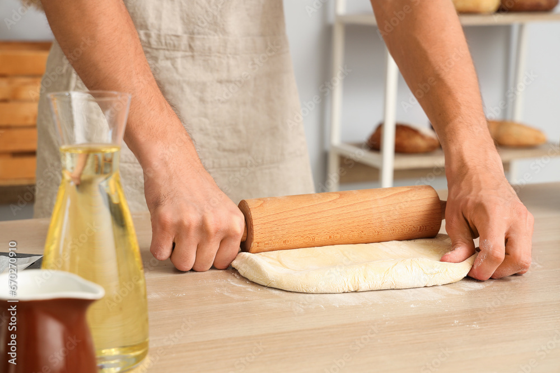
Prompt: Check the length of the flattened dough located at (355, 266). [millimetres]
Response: 265 mm

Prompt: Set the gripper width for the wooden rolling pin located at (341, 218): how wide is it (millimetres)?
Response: 61 mm

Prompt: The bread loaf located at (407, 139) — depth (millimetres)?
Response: 2052 mm

